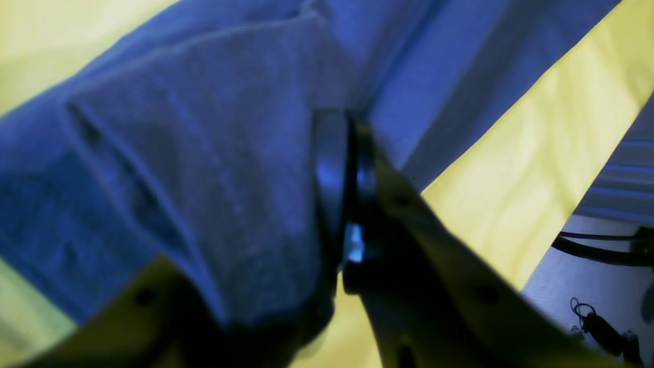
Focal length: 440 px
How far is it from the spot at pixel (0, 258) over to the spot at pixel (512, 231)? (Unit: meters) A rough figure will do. 0.25 m
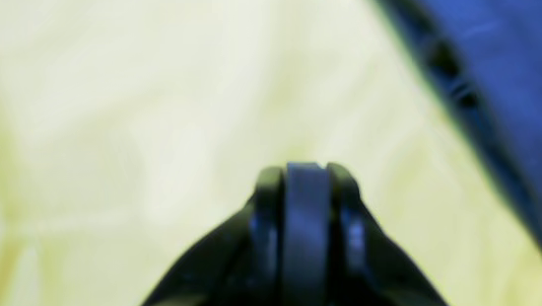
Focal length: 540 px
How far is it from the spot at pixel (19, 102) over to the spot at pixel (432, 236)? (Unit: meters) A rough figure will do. 0.23 m
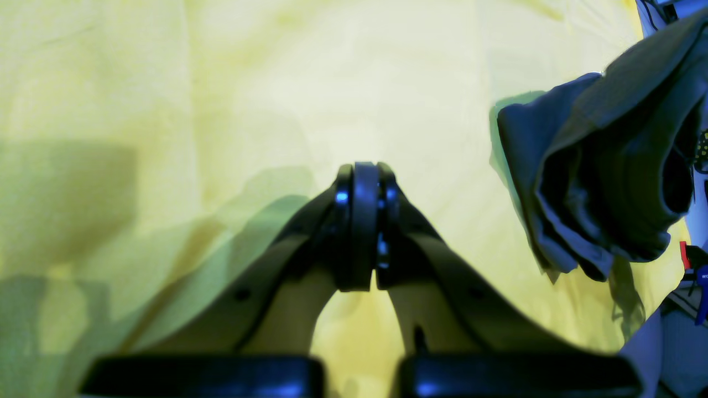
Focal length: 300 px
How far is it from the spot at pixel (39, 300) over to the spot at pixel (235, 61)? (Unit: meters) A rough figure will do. 0.12 m
